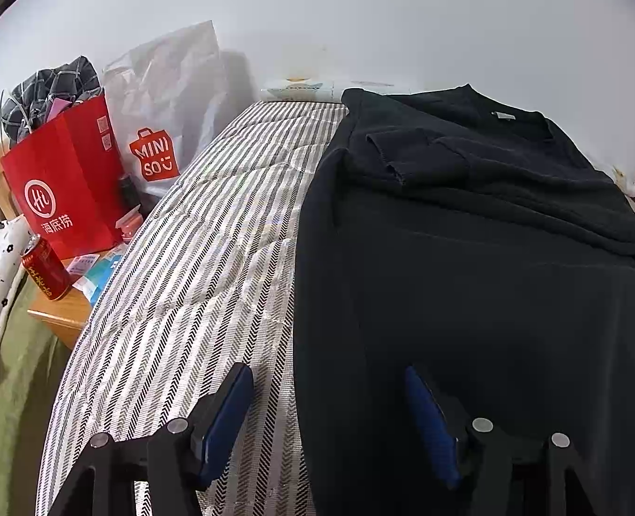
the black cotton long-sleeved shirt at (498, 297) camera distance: 0.14 m.
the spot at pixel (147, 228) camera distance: 0.20 m.
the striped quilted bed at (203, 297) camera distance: 0.15 m.
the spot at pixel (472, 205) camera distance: 0.20 m.
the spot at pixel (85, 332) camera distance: 0.13 m.
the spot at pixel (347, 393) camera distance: 0.10 m.
